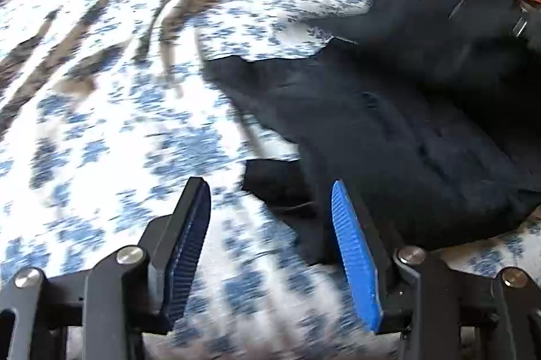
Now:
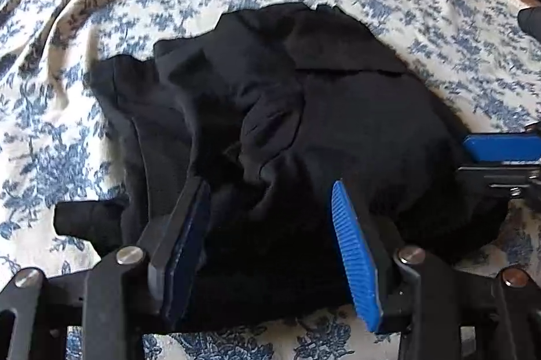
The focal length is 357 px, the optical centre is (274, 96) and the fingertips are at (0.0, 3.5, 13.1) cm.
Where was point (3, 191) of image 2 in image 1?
[147, 161]
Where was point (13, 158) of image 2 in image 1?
[149, 135]
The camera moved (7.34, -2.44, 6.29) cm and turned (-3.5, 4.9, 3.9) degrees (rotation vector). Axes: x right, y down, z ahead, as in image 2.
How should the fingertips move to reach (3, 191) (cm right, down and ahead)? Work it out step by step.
Same point in image 1: (147, 161)
Lens distortion: too large to triangulate
Depth by eye ~ 19.2 cm
Right of the camera ~ -19.2 cm
Down from the camera ~ 6.8 cm
Offset = (right, down, depth) - fingertips = (-19.2, 6.8, 19.2) - (0.0, 3.5, 13.1) = (-19.2, 3.3, 6.1) cm
Would closing now pinch that exact spot? no
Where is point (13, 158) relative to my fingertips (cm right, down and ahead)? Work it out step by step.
Same point in image 1: (149, 135)
Lens distortion: too large to triangulate
Depth by eye ~ 22.3 cm
Right of the camera ~ -20.6 cm
Down from the camera ~ 4.9 cm
Offset = (right, down, depth) - fingertips = (-20.6, 4.9, 22.3) - (0.0, 3.5, 13.1) = (-20.6, 1.4, 9.2) cm
Would closing now pinch that exact spot? no
